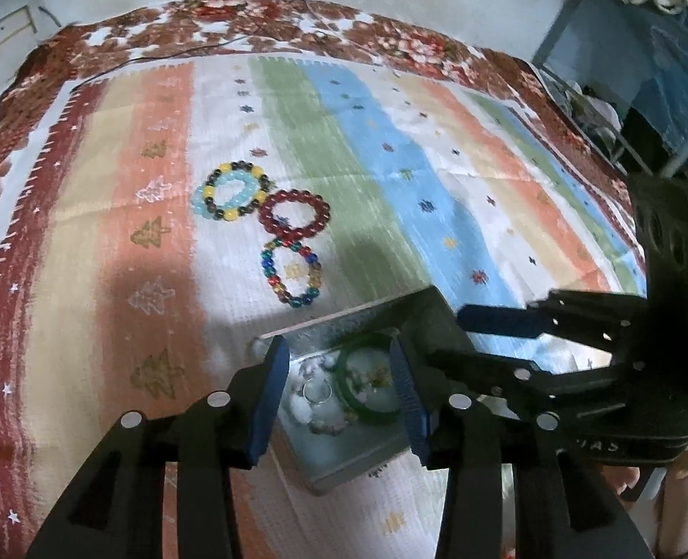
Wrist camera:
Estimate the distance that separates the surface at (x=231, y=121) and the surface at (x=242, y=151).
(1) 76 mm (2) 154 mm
1

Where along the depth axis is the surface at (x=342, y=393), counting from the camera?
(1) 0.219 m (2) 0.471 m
1

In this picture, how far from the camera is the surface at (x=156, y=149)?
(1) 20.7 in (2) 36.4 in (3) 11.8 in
3

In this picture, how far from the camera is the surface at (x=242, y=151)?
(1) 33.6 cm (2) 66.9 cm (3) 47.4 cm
1

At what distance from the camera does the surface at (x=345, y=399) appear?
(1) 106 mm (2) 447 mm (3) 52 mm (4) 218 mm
4

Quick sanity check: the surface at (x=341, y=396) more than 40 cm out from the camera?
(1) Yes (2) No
2

